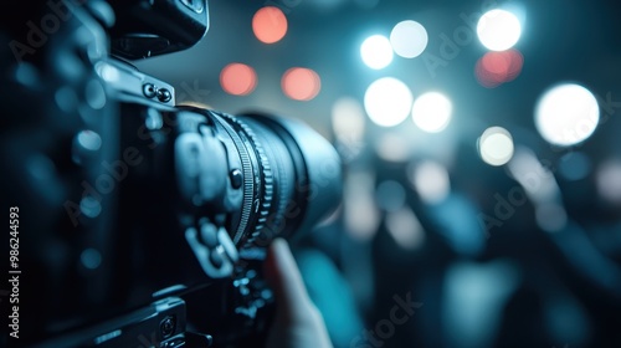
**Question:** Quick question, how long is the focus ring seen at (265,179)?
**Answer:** ~73 millimeters

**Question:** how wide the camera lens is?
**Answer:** ~91 millimeters

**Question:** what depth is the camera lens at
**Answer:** ~386 millimeters

